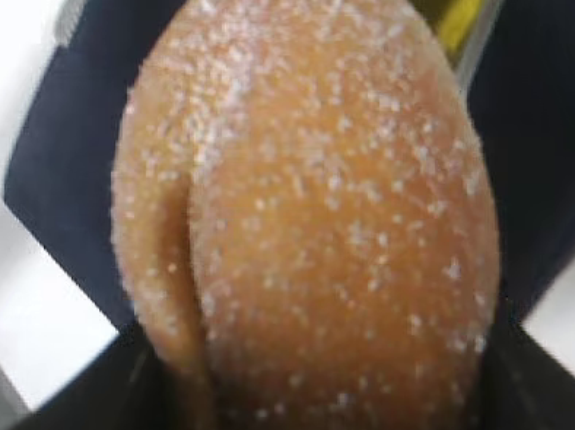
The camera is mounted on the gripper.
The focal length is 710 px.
Which of the spot at (x=314, y=137) and the spot at (x=86, y=50) is at the front, depth-wise?
The spot at (x=314, y=137).
Estimate the true distance between the spot at (x=343, y=117) and the bread near (x=305, y=222).
1.3 centimetres.
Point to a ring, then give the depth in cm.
Not in the image.
